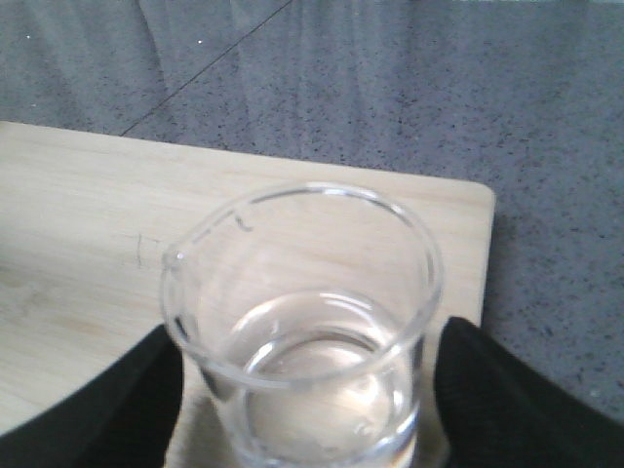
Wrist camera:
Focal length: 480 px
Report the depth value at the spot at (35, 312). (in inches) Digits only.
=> 6.4
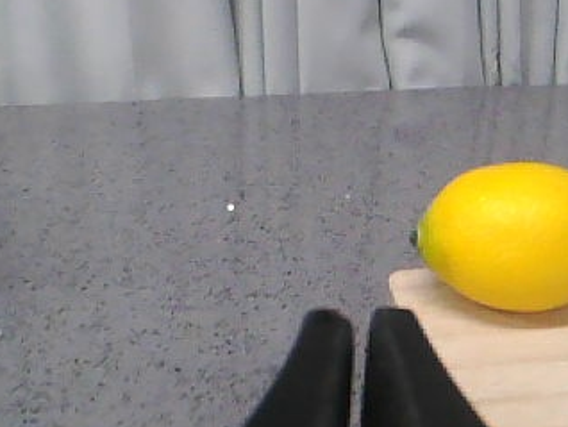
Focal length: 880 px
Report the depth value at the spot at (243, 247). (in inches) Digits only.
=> 19.4
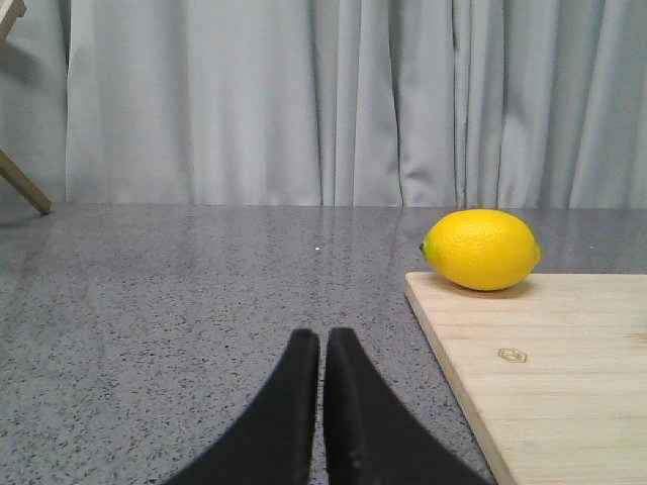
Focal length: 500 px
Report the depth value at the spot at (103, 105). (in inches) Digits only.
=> 27.1
